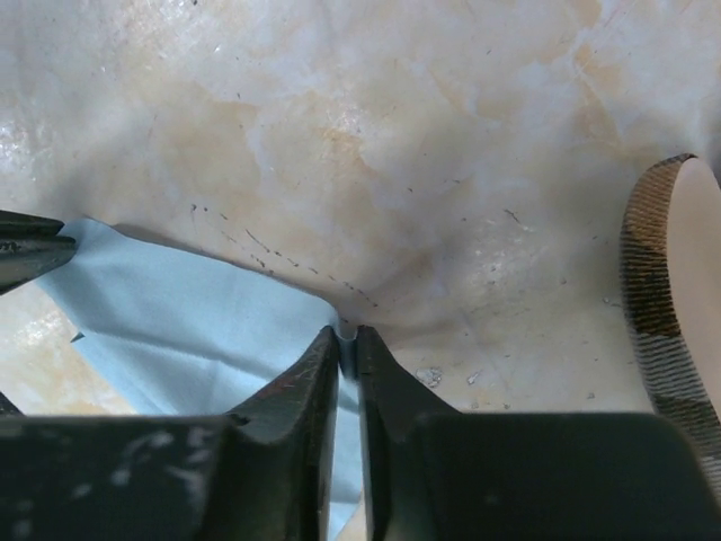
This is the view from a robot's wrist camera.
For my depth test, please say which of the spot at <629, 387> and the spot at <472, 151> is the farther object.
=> The spot at <629, 387>.
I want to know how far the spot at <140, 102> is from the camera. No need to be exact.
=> 13 centimeters.
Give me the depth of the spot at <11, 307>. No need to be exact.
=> 17 centimeters.
